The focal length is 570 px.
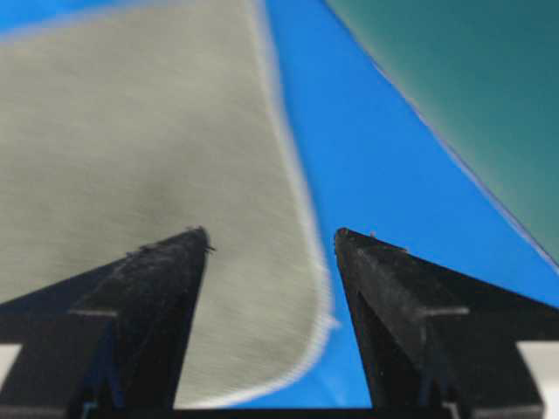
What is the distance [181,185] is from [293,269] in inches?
3.12

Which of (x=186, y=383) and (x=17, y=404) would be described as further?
(x=186, y=383)

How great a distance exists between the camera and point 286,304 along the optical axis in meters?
0.312

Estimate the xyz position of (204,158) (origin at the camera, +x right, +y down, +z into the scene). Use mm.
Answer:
(-41, -34, 327)

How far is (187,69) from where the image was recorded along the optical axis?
342 mm

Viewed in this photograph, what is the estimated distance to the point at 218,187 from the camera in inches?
12.74

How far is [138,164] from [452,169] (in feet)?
0.617

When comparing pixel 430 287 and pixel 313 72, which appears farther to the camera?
pixel 313 72

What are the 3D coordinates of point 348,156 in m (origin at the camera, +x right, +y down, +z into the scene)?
(0.044, -0.037, 0.343)

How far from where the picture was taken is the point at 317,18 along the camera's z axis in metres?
0.370

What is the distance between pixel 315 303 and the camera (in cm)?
31.4

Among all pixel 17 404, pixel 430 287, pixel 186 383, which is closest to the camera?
pixel 17 404

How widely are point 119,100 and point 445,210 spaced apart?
0.203 m

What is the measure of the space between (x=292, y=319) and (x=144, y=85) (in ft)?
0.528

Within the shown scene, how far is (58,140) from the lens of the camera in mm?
320

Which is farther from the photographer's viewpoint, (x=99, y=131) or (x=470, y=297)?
(x=99, y=131)

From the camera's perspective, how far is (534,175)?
33.8cm

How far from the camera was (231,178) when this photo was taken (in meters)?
0.326

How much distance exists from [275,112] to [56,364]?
0.274 m

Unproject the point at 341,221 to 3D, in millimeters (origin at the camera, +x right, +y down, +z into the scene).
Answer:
(38, 2, 330)

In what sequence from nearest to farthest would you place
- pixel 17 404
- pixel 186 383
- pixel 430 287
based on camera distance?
pixel 17 404 < pixel 430 287 < pixel 186 383

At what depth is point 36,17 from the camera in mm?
342

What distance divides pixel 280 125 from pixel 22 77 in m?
0.153
